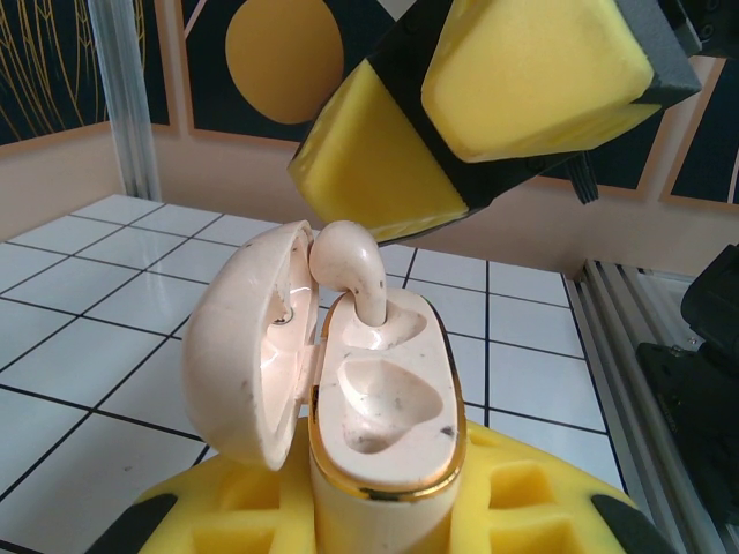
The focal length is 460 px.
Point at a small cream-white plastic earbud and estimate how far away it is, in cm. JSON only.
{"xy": [344, 253], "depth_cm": 8.7}
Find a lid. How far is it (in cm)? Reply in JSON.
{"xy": [247, 377], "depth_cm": 6.4}
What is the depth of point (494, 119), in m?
0.079
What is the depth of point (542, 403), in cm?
39.9
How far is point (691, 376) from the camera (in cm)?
38.3
